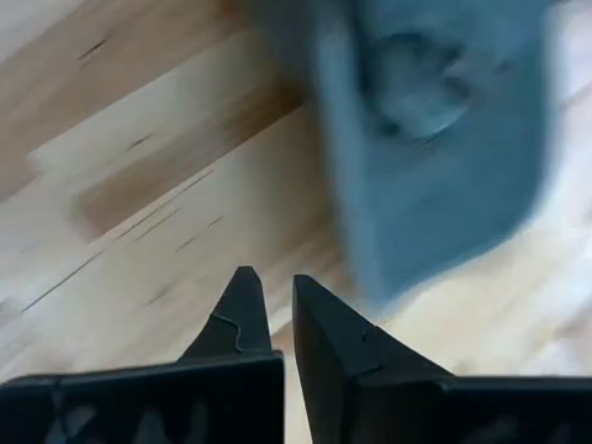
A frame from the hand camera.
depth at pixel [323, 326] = 7.6 centimetres
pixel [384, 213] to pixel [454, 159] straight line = 5.0 centimetres
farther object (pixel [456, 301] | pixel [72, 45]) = pixel [456, 301]
